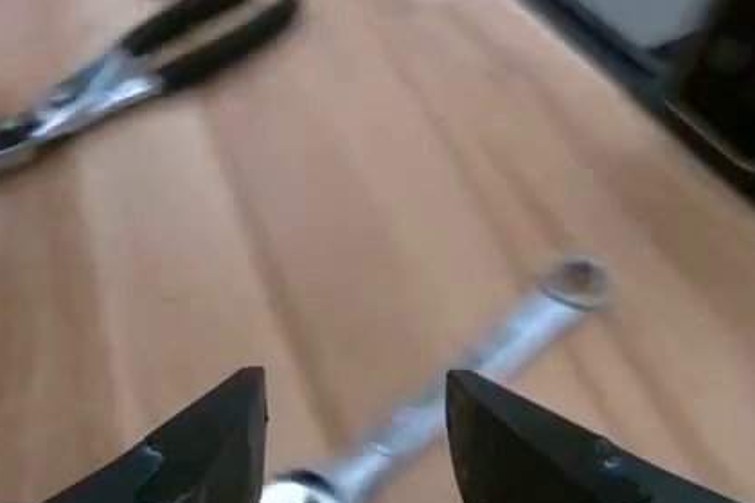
<question>Which way would a fan aimed from the pliers located at (115, 83) at the wrench located at (324, 494) push the air, left or right as seen by the camera?</question>
<answer>right</answer>
<question>To keep a tool well away from the wrench located at (324, 494), on which side of the pliers located at (115, 83) should it wait, left or right in the image?</question>
<answer>left</answer>
<question>A robot must reject the incorrect claim about distance to the camera. Which does it reject: the wrench located at (324, 494) is nearer or the pliers located at (115, 83) is nearer?</question>
<answer>the pliers is nearer</answer>
<question>If the camera's view of one object were obstructed by the other after lining them up, which would be getting obstructed, the wrench located at (324, 494) or the pliers located at (115, 83)?</question>
<answer>the pliers</answer>
